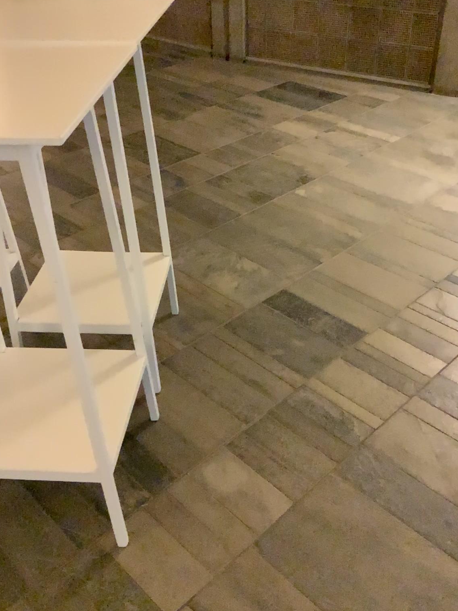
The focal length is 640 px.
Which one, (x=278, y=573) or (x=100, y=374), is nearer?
(x=278, y=573)

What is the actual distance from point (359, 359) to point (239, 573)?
37.4 inches

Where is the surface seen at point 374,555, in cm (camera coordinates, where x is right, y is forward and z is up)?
(38, 171, -66)

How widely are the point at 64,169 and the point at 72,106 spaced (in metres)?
2.79

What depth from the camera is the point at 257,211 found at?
3326 mm

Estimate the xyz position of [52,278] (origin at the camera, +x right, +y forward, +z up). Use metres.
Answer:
(-0.36, 1.31, 0.06)

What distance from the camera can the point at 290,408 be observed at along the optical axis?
2.17m

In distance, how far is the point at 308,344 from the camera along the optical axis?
96.0 inches

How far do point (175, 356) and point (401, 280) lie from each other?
106cm

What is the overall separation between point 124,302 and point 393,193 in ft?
6.96

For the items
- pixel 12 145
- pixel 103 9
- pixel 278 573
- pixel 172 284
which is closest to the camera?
pixel 12 145

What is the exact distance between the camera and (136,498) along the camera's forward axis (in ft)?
6.22

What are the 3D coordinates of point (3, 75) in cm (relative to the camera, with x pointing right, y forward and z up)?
(-48, 134, 49)

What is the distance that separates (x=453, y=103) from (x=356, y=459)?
11.4ft

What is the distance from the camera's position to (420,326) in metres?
2.51

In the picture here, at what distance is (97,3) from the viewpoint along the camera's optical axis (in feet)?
6.23

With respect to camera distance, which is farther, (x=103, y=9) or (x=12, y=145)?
(x=103, y=9)

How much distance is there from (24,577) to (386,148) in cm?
321

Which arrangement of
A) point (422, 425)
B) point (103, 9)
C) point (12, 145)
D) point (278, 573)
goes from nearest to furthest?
point (12, 145)
point (278, 573)
point (103, 9)
point (422, 425)

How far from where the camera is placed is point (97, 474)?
5.37 feet

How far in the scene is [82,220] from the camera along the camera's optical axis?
10.6 feet

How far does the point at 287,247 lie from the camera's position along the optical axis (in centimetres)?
302

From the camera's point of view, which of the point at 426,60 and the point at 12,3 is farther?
the point at 426,60
